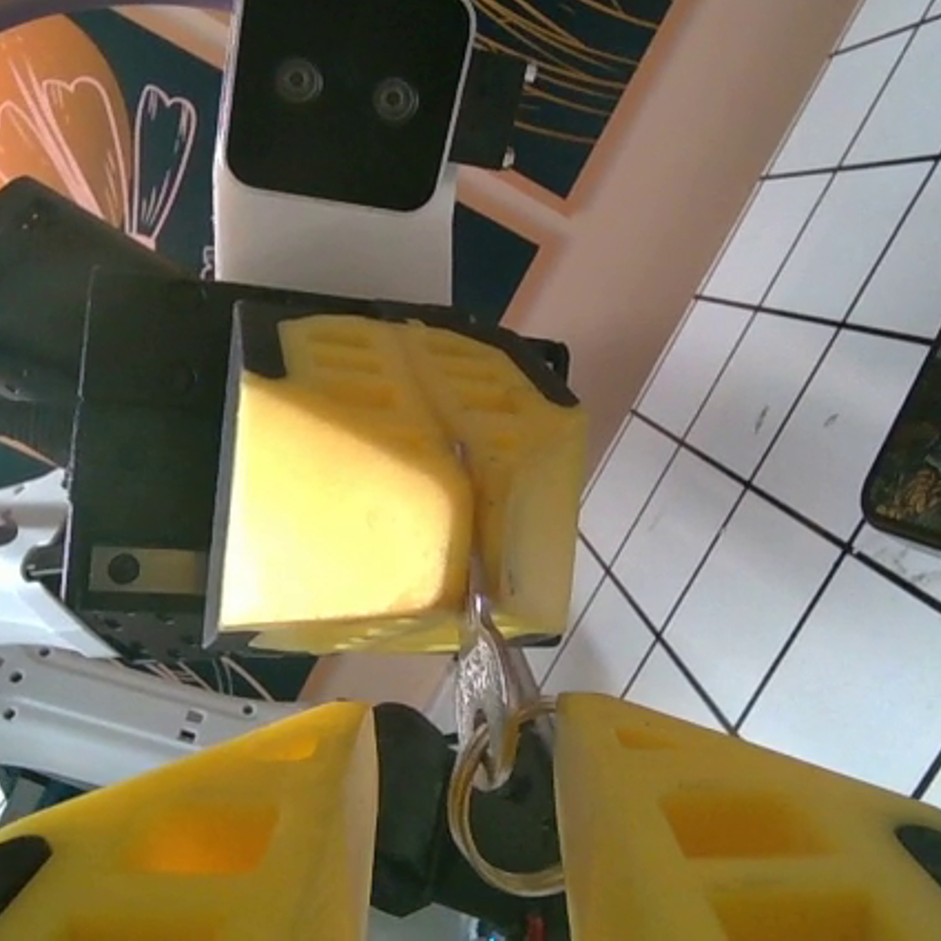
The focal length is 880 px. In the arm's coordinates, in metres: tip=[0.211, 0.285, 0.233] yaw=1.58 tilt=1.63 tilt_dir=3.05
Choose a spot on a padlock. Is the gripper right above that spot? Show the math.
Padlock: pixel (494, 685)
Where the gripper would land: right of the image
Gap right in the image ~ 0.008 m (measured in the arm's xy plane; from this camera angle, the point appears left of the landing spot)
Gap up in the image ~ 0.000 m
Image right, in the arm's axes = (cos(yaw), sin(yaw)) = (cos(1.58), sin(1.58)) = (-0.009, 1.000)
Image up, in the arm's axes = (-sin(yaw), cos(yaw)) = (-1.000, -0.009)
Move = gap right * image right + gap up * image up = 0.008 * (-0.009, 1.000) + 0.000 * (-1.000, -0.009) = (0.000, 0.008) m
Goal = tip + move = (0.211, 0.285) + (0.000, 0.008) = (0.211, 0.293) m
Length of the move = sqrt(0.000**2 + 0.008**2) = 0.008 m
Lined up (within 0.02 m)? 0.008 < 0.02, so yes
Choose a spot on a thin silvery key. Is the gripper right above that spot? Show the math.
Thin silvery key: pixel (488, 643)
Where the gripper would land: right of the image
Gap right in the image ~ 0.011 m (measured in the arm's xy plane; from this camera angle, the point appears left of the landing spot)
Gap up in the image ~ 0.002 m
Image right, in the arm's axes = (cos(yaw), sin(yaw)) = (cos(1.58), sin(1.58)) = (-0.009, 1.000)
Image up, in the arm's axes = (-sin(yaw), cos(yaw)) = (-1.000, -0.009)
Move = gap right * image right + gap up * image up = 0.011 * (-0.009, 1.000) + 0.002 * (-1.000, -0.009) = (-0.002, 0.011) m
Goal = tip + move = (0.211, 0.285) + (-0.002, 0.011) = (0.209, 0.296) m
Length of the move = sqrt((-0.002)**2 + 0.011**2) = 0.011 m
Lined up (within 0.02 m)? 0.011 < 0.02, so yes
